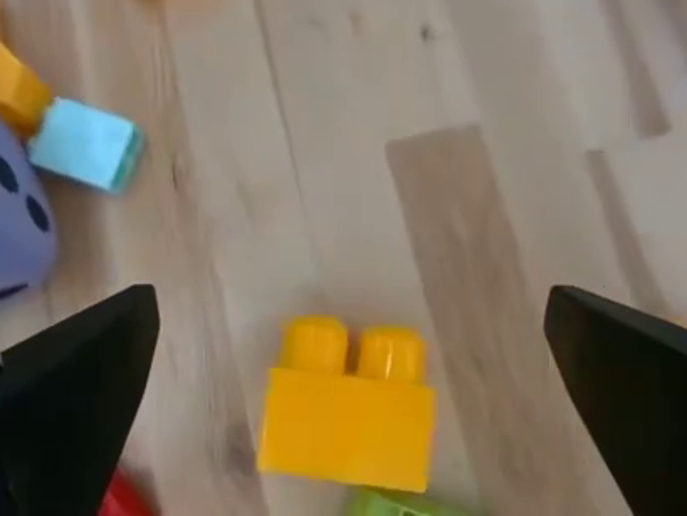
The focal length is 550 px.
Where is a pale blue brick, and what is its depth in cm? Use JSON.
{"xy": [84, 145], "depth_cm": 23.6}
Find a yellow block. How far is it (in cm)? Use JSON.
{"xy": [348, 412], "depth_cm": 20.1}
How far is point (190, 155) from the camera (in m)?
0.252
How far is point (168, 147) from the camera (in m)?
0.252
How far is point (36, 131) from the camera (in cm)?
24.2
